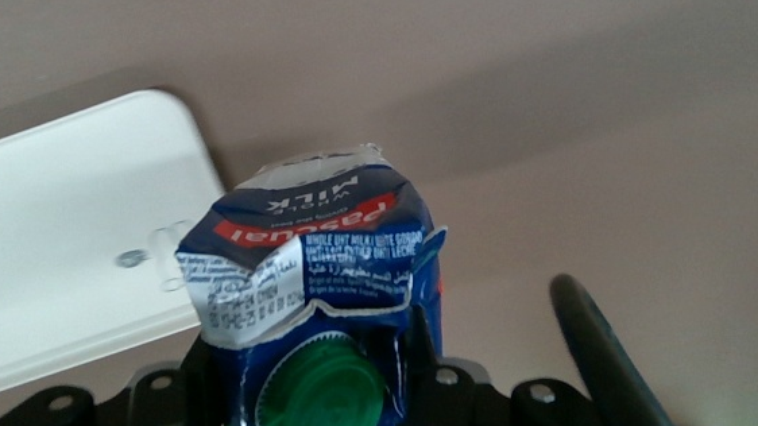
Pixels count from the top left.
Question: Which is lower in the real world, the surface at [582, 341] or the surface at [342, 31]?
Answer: the surface at [342, 31]

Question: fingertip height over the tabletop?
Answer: 0.283 m

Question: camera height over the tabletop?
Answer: 0.423 m

